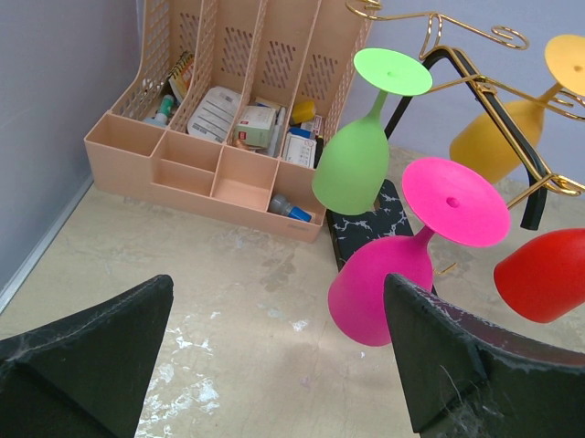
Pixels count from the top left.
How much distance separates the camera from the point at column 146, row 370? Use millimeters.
The point at column 146, row 370 sits about 121mm away.
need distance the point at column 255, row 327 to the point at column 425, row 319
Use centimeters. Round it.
About 36cm apart.
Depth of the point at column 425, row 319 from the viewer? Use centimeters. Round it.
Approximately 10cm.
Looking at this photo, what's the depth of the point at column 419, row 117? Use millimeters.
Approximately 726mm.
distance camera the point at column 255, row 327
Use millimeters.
I'd estimate 436mm.
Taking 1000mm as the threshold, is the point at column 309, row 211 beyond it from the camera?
No
